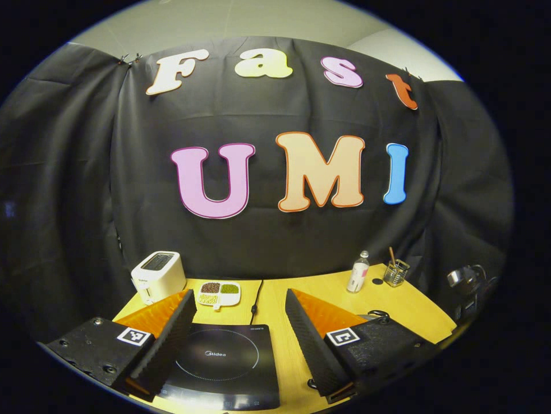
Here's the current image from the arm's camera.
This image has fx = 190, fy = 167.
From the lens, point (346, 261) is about 74.6 cm away.
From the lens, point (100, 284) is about 47.6 cm away.
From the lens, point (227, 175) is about 61.7 cm away.
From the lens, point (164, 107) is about 53.3 cm away.
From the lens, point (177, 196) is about 61.8 cm away.
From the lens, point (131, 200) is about 58.8 cm away.
